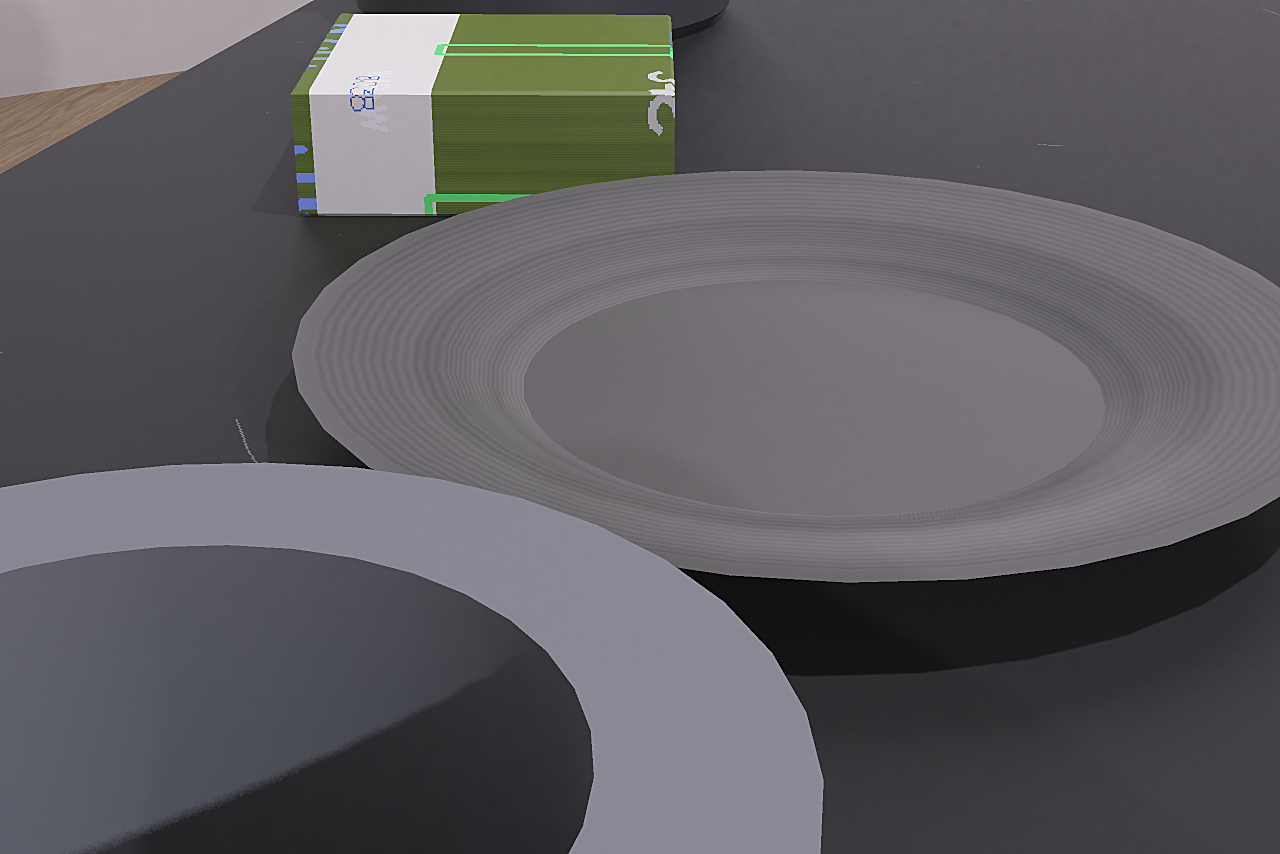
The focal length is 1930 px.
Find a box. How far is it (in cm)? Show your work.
Pixel: (479, 110)
Endpoints: (292, 115), (674, 115)
Apparent span = 674 − 292 = 382 px
Real span ≈ 8.3 cm
Depth = focal length × real span ÷ apparent span = 1930 × 8.3 ÷ 382 = 41.9 cm
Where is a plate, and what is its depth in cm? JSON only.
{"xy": [814, 372], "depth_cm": 34.1}
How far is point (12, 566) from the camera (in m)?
0.19
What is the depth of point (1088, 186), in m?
0.45
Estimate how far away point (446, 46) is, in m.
0.45
